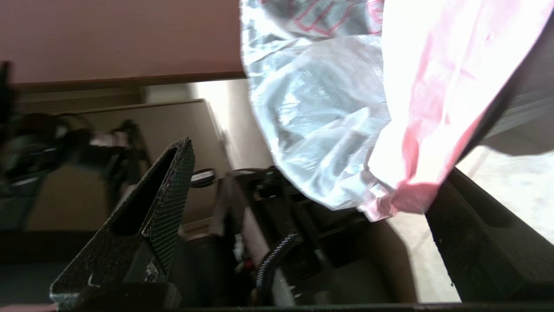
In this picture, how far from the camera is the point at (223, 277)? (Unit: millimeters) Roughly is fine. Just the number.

483

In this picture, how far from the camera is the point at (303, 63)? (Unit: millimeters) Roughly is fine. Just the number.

254

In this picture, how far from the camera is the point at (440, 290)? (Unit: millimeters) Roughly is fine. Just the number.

459

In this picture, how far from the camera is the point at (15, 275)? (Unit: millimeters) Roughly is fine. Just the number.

297

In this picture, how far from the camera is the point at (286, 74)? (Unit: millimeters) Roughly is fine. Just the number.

256

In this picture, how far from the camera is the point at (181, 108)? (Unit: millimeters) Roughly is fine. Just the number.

1355

